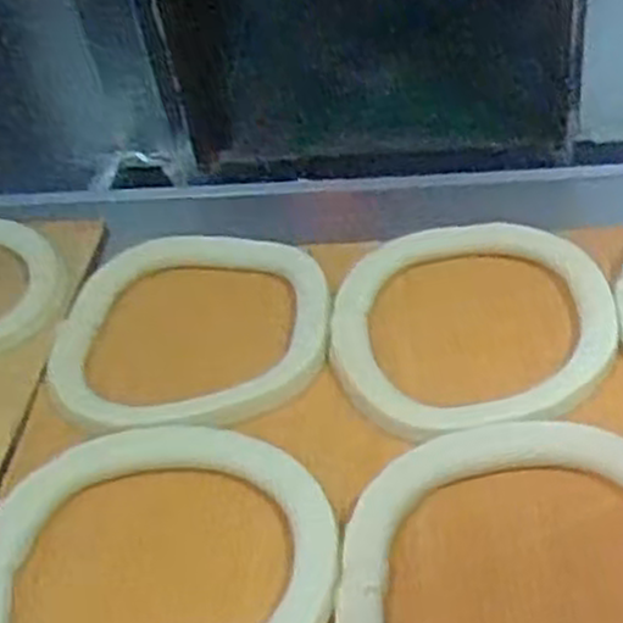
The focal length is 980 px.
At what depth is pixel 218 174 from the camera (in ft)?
8.35

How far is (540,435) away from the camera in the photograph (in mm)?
492

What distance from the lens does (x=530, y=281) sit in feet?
2.02

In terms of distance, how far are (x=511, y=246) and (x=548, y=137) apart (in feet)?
5.39

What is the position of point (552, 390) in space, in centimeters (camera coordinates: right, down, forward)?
(13.1, 4.3, 52.1)

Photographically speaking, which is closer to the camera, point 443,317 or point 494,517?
point 494,517

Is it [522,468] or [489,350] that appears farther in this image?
[489,350]

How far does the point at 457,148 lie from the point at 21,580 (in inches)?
72.30

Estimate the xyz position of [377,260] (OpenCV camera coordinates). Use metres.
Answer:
(0.042, -0.032, 0.616)

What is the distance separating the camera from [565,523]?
0.46m

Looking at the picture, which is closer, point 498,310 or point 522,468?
point 522,468

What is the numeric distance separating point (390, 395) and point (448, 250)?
0.454 ft

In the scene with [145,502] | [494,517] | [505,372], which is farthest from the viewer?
[505,372]

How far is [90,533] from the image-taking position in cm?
50.0

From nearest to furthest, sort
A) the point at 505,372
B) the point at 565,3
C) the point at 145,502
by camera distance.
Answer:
the point at 145,502 < the point at 505,372 < the point at 565,3

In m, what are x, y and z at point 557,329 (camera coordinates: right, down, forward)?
(0.153, 0.011, 0.600)

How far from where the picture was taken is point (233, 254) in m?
0.66

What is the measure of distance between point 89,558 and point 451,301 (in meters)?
0.27

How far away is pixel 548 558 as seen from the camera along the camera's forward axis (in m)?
0.44

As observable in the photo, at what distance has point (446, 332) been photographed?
616 millimetres

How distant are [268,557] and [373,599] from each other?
6.6 centimetres

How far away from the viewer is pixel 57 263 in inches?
27.09

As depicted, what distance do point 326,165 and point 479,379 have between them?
1.81m
